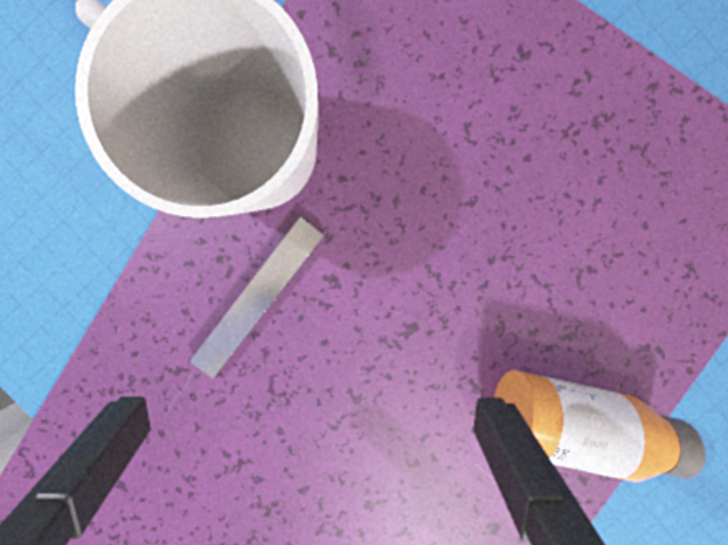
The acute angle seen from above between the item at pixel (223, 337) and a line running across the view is 52°.
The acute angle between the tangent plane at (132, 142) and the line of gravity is 3°.
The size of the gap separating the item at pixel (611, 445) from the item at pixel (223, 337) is 5 inches.
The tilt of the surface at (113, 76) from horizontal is 87°.
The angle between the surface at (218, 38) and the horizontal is 86°.
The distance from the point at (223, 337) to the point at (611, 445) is 8 inches.
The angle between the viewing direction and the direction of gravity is 8°.
